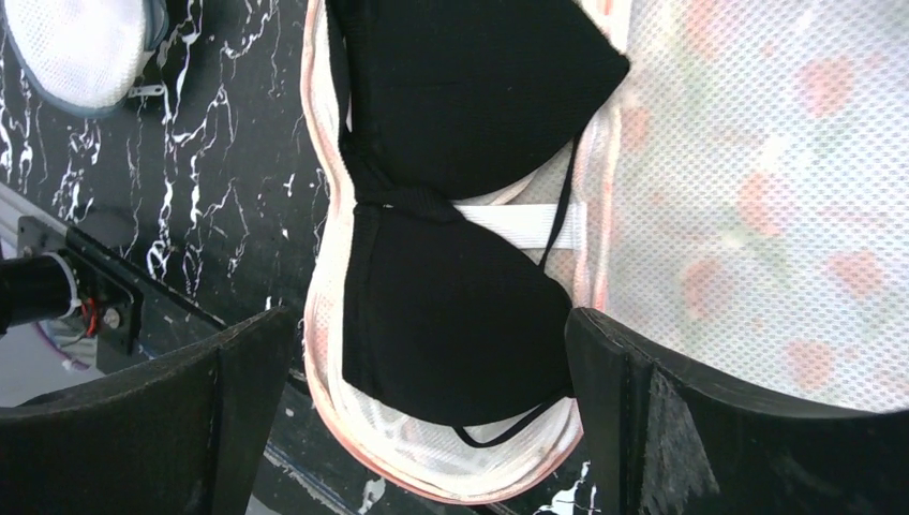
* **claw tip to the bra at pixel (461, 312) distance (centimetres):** 9.1
